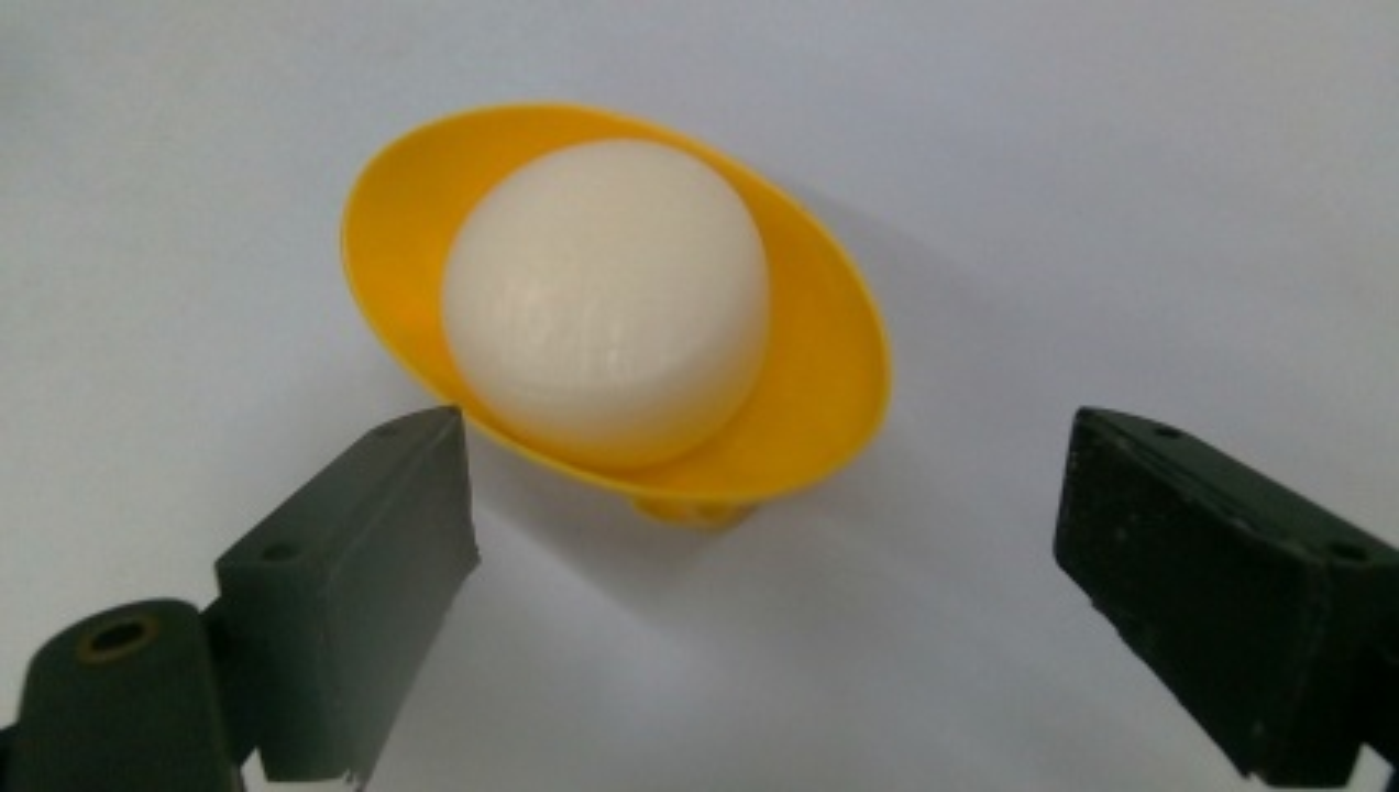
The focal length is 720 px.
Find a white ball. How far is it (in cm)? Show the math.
Location: (605, 288)
Edge pixels: (443, 303), (767, 303)
Apparent size = 767 − 443 = 324 px
True size ≈ 6.3 cm
Depth = focal length × true size ÷ apparent size = 720 × 6.3 ÷ 324 = 14.0 cm
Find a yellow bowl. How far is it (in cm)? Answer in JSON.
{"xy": [810, 420], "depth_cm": 14.4}
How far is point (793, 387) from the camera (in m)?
0.151
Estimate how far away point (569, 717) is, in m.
0.165
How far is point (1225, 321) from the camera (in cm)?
18.0
